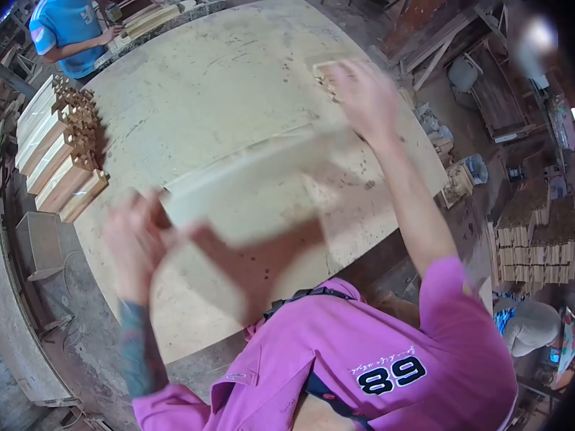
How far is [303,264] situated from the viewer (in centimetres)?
57.5

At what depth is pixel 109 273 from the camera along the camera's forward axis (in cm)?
20.0

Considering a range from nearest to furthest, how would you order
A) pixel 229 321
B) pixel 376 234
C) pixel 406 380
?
pixel 406 380, pixel 229 321, pixel 376 234

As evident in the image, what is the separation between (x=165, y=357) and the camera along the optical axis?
1.610ft

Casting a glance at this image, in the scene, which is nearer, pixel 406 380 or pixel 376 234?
pixel 406 380

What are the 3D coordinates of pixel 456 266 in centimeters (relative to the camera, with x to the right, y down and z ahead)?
(23.9, 6.7, 23.8)

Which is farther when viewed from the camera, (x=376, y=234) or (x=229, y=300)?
(x=376, y=234)

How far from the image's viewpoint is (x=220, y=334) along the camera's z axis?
1.716 feet

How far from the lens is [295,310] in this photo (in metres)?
0.408

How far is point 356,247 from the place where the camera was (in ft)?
1.979

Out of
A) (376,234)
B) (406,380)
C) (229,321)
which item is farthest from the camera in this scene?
(376,234)

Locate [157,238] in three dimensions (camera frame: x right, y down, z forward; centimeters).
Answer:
(-15.6, 2.6, 23.4)

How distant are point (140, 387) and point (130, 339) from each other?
0.307 feet

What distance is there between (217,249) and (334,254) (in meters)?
0.312

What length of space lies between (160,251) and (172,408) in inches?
9.25

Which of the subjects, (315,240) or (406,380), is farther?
(315,240)

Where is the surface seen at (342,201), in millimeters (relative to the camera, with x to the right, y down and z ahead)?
(153, -38, 606)

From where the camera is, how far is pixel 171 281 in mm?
514

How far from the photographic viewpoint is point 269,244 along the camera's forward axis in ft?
1.835

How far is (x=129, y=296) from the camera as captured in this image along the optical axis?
8.16 inches

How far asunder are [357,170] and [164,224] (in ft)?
1.784

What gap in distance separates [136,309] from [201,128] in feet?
1.647

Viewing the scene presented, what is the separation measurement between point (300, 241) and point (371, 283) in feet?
4.032
